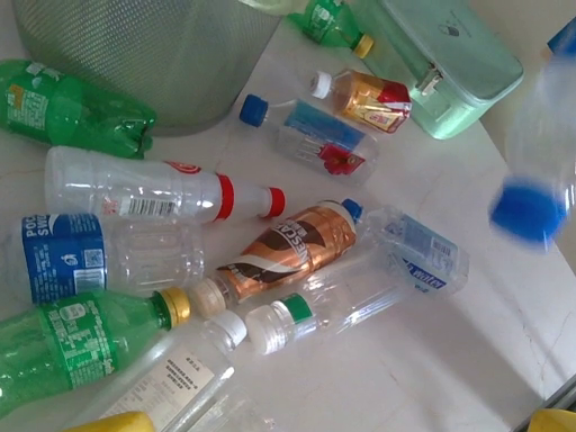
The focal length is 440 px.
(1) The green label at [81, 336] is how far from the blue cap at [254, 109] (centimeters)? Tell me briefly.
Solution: Somewhere around 29.9 cm.
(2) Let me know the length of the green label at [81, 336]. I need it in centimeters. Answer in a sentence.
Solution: I'd say 5.6 cm.
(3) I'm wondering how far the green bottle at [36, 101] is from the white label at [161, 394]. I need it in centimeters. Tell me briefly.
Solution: Close to 24.5 cm.
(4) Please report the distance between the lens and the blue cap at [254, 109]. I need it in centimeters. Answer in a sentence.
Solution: The blue cap at [254, 109] sits about 47.2 cm away.
